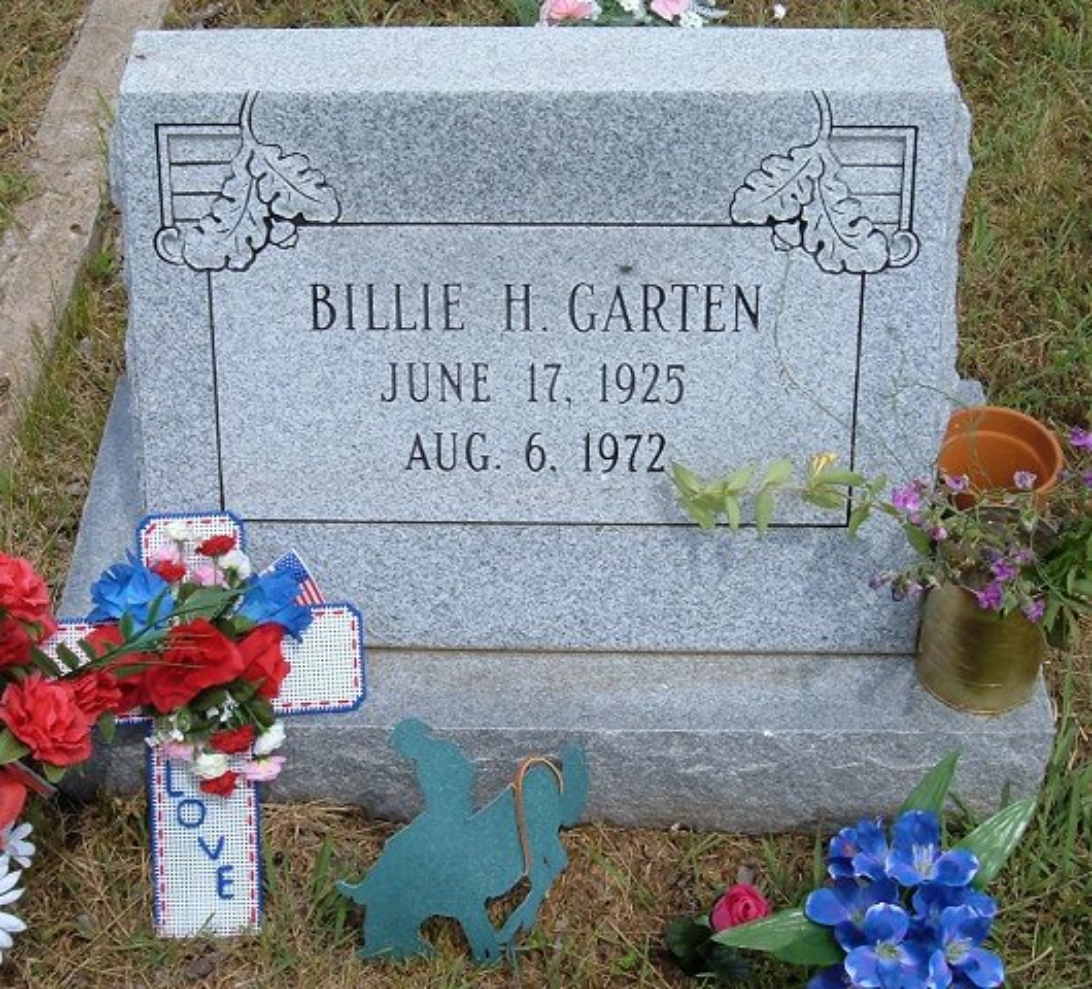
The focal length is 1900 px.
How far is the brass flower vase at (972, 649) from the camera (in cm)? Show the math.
Edge pixels: (961, 587), (961, 711)
Physical size ≈ 19.4 cm
Size in pixels = 711 - 587 = 124 px
Depth = focal length × physical size / size in pixels = 1900 × 19.4 / 124 = 297.3 cm
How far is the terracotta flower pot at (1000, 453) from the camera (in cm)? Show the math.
Edge pixels: (938, 453), (1063, 453)
Physical size ≈ 21.2 cm
Size in pixels = 1063 - 938 = 125 px
Depth = focal length × physical size / size in pixels = 1900 × 21.2 / 125 = 322.2 cm
